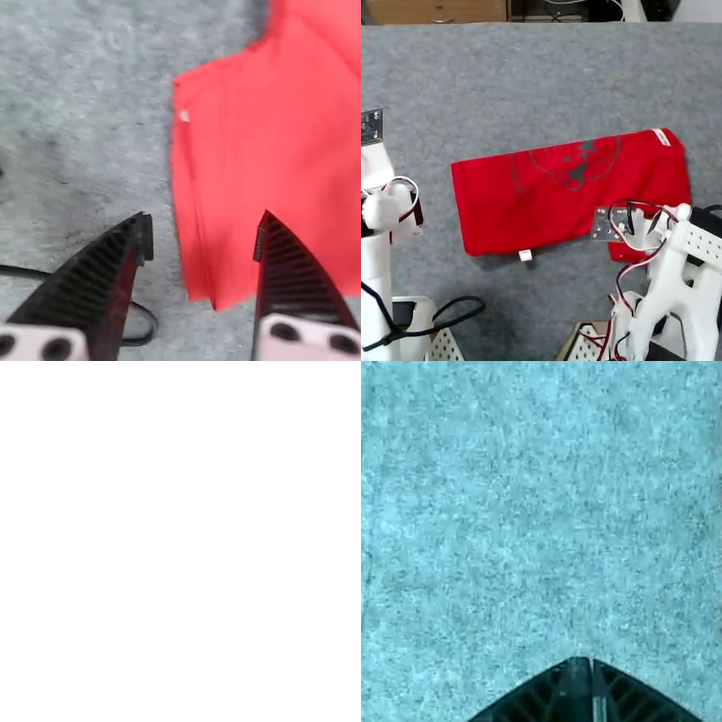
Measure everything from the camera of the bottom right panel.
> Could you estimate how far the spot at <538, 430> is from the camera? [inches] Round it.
Estimated at 9 in.
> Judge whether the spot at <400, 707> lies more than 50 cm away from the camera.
No
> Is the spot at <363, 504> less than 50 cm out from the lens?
Yes
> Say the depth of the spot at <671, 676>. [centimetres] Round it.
24 cm.
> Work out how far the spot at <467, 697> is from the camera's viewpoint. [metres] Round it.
I'd estimate 0.25 m.
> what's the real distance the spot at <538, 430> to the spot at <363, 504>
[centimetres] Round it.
Somewhere around 7 cm.
